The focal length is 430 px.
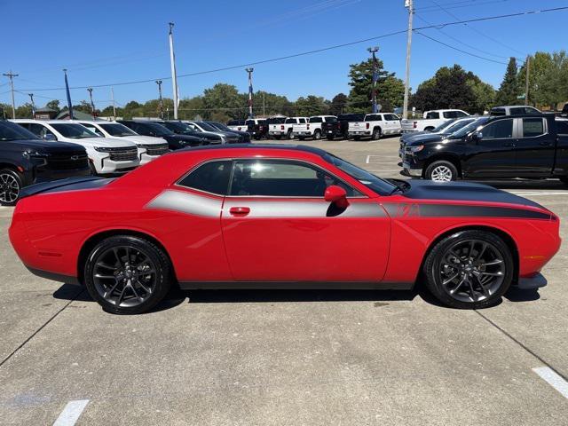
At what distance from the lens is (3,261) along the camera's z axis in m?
5.61

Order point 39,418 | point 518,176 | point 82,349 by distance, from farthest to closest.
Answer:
point 518,176, point 82,349, point 39,418

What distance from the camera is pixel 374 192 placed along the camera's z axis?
3859 mm

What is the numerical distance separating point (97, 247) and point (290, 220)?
1744mm

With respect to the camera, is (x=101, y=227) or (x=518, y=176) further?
(x=518, y=176)

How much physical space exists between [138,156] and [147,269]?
10459 mm

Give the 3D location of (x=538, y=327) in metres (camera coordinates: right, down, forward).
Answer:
(2.10, 0.94, 3.59)

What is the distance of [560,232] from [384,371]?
15.8 ft

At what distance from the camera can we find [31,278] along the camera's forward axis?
16.4 feet

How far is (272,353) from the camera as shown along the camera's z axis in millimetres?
3252

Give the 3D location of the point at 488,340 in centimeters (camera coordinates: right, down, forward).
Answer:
(159, 99, 338)

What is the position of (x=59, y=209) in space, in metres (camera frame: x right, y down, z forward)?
(-2.01, -0.04, 3.88)

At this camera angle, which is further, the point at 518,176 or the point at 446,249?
the point at 518,176

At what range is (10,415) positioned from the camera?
2.61m

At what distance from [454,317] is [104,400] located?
2.83 m

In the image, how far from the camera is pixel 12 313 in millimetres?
4039

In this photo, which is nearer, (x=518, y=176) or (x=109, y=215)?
(x=109, y=215)

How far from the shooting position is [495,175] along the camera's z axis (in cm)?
994

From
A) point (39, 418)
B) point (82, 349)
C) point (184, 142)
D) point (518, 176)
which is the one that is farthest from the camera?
point (184, 142)

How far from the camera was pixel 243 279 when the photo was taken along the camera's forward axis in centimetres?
386

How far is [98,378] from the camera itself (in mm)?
2980

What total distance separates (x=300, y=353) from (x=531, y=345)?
1754mm

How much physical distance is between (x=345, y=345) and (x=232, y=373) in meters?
0.90
